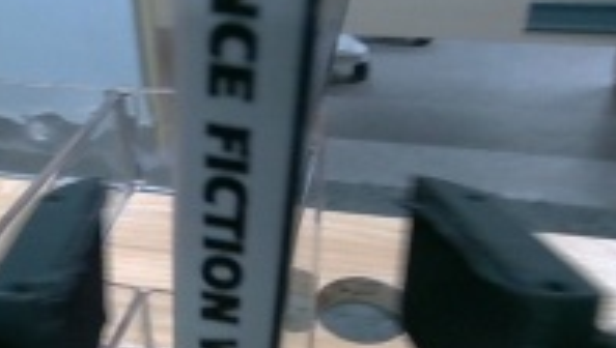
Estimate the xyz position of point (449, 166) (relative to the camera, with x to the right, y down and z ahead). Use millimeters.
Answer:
(311, -17, 1593)

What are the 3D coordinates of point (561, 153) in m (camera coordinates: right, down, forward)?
(0.571, -0.045, 1.658)

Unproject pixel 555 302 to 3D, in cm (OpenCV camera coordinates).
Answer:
(2.6, 1.4, 7.6)

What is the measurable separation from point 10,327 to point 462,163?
5.188 ft

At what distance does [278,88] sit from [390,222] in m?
0.376

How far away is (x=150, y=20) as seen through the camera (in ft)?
4.737

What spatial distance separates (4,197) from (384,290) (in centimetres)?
25.3

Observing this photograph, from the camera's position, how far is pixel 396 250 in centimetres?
40.0

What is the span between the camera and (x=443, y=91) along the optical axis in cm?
191.9

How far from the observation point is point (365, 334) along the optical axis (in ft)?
1.122

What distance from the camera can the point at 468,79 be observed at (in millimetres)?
2001

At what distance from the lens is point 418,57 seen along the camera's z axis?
6.970 ft

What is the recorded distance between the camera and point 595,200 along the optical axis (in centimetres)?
150.1

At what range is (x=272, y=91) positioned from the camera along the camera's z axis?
0.175 feet

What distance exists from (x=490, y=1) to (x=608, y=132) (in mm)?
568

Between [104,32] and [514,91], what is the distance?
3.626ft

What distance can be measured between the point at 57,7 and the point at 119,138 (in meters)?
1.340

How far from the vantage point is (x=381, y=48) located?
7.156 feet
